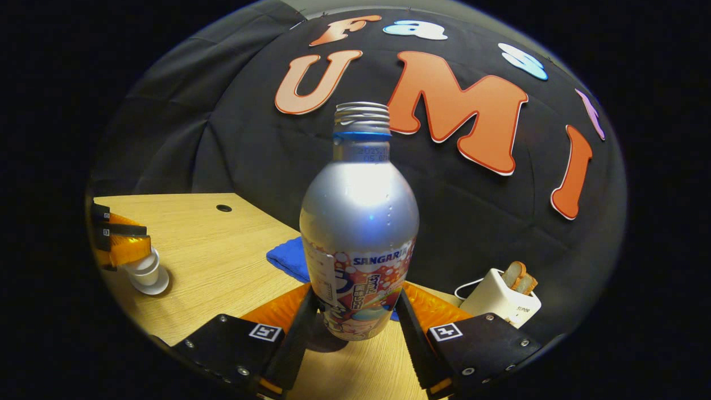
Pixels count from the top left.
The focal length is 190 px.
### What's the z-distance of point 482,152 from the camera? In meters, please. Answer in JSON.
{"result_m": 0.320}

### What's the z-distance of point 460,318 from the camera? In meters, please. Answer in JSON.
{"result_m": 0.072}

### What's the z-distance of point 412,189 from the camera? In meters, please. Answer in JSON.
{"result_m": 0.403}

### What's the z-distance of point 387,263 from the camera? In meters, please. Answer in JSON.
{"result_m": 0.080}

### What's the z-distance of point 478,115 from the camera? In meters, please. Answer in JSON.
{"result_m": 0.303}

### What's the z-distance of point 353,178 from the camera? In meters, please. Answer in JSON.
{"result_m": 0.079}

